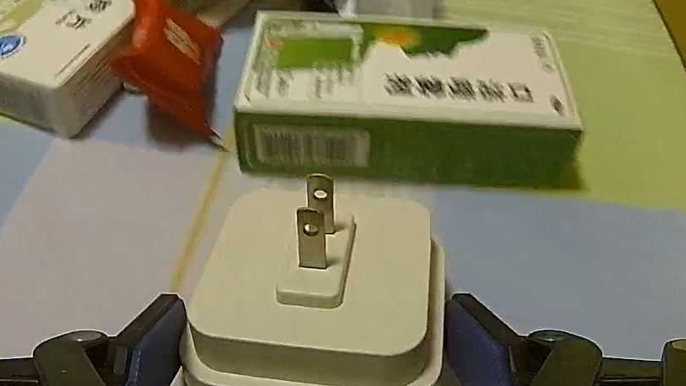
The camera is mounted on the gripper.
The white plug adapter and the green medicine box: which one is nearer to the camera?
The white plug adapter.
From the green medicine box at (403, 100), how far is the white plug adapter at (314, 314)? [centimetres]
9.8 cm.
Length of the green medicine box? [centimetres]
11.5 cm.
